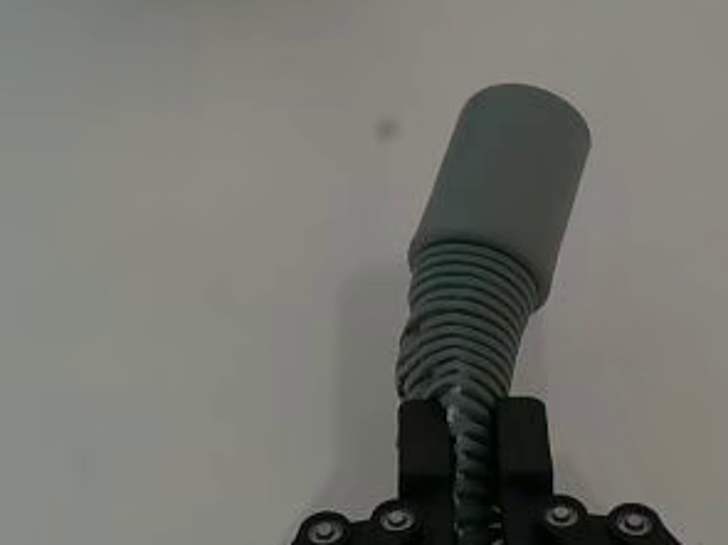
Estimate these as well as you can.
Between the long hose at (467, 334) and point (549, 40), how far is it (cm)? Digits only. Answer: 14.9
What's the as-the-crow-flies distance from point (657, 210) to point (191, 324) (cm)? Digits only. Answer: 12.6
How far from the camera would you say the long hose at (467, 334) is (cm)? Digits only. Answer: 17.4
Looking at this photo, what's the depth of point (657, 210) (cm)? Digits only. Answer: 25.8
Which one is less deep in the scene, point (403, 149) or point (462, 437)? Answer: point (462, 437)
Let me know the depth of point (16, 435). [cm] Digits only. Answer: 22.8
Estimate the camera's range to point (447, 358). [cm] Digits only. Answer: 17.3
